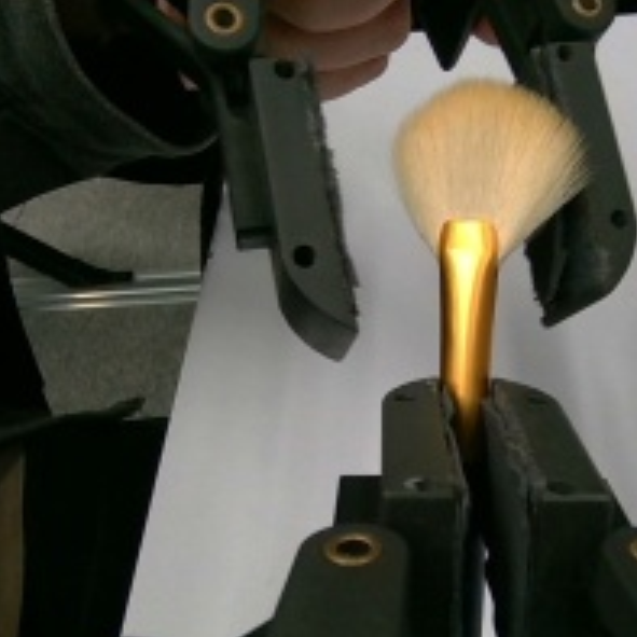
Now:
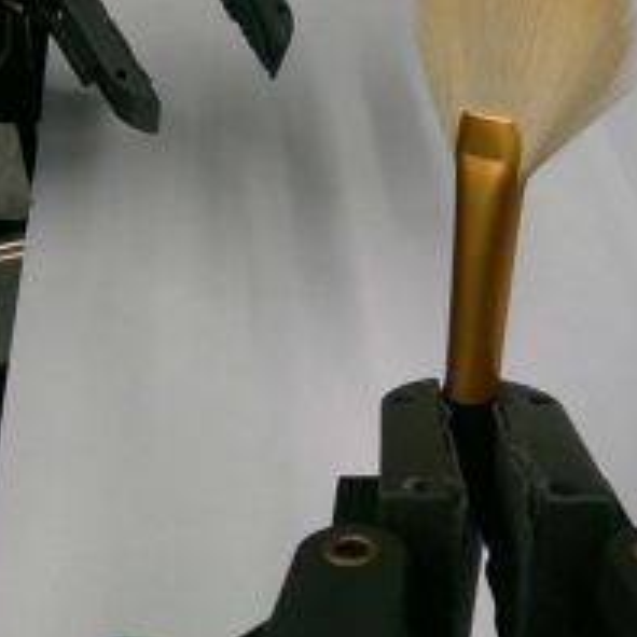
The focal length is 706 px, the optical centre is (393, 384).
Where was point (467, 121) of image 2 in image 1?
moved
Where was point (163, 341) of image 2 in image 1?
[332, 419]
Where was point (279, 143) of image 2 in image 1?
hidden
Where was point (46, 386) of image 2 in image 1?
[197, 447]
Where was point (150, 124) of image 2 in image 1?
moved
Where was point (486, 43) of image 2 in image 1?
moved
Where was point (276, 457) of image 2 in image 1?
hidden
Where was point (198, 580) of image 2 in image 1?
out of view
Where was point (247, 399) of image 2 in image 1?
hidden
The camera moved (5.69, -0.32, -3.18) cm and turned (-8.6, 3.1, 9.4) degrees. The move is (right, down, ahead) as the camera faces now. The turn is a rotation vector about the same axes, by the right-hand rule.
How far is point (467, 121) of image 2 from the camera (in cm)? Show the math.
Same point in image 1: it moved, so can't triangulate
Depth ~ 8.2 cm
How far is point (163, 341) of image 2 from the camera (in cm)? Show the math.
Same point in image 1: (332, 419)
Lens distortion: small
With the camera's turn undone = (332, 419) rotated by (8.6, -3.1, -9.4) degrees = (291, 326)
Shift in x = 291 - 163 = 128 px
Pixels from centre = 291 - 393 = -102 px
Depth = (focal length * move right - pixels from centre * move ahead) / shift = (706 * 5.69 - (-102) * (-3.18)) / 128 = (4017.14 - 324.36) / 128 = 3692.78 / 128 = 28.8 cm
